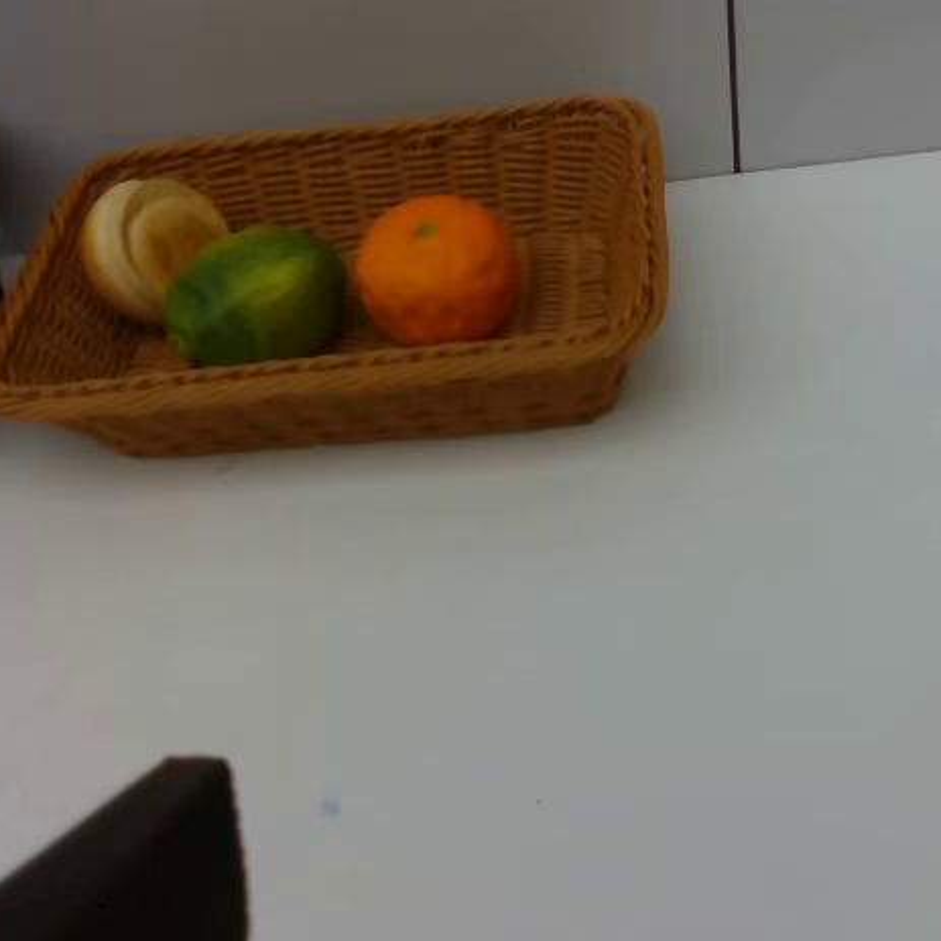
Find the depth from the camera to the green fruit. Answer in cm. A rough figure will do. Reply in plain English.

The green fruit has a depth from the camera of 52 centimetres.

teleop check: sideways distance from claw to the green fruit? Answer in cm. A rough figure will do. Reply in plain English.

The arm's lateral step to align the jaws with the green fruit is 16 centimetres to the left.

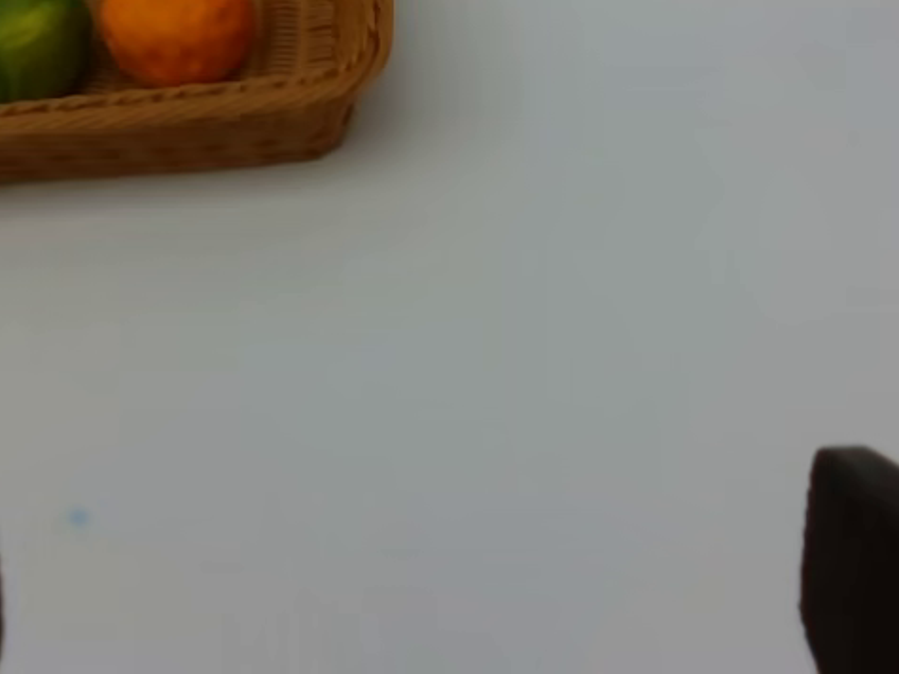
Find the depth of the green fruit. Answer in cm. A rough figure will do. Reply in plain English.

The green fruit has a depth from the camera of 52 centimetres.

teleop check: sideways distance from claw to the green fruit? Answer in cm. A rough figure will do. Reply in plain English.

The arm's lateral step to align the jaws with the green fruit is 16 centimetres to the left.

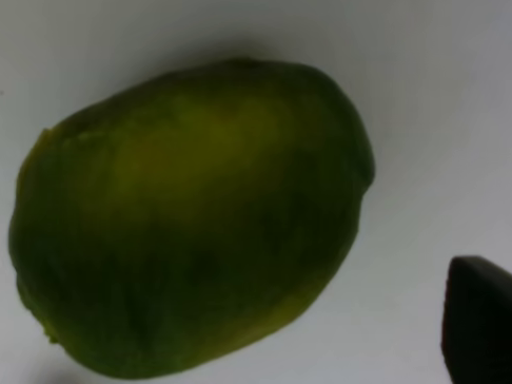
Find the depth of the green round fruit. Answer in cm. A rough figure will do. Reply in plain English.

The green round fruit has a depth from the camera of 12 centimetres.

